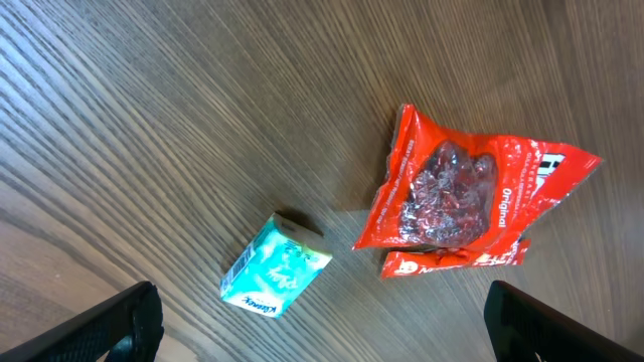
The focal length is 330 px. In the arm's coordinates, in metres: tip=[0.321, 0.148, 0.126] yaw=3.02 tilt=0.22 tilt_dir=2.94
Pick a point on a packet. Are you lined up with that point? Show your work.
Packet: at (278, 265)
Spot straight below the gripper: (276, 138)
Offset right in the picture ≈ -0.005 m
Offset up in the picture ≈ -0.085 m
Picture right, in the arm's axes = (cos(yaw), sin(yaw)) = (cos(3.02), sin(3.02)) = (-0.993, 0.121)
Picture up, in the arm's axes = (-sin(yaw), cos(yaw)) = (-0.121, -0.993)
Move = offset right × picture right + offset up × picture up = -0.005 × (-0.993, 0.121) + (-0.085) × (-0.121, -0.993) = (0.015, 0.084) m
Target = tip + move = (0.321, 0.148) + (0.015, 0.084) = (0.336, 0.232) m
Distance to move = √(0.015² + 0.084²) = 0.085 m
Lined up (within 0.02 m)? 0.085 ≥ 0.02, so no
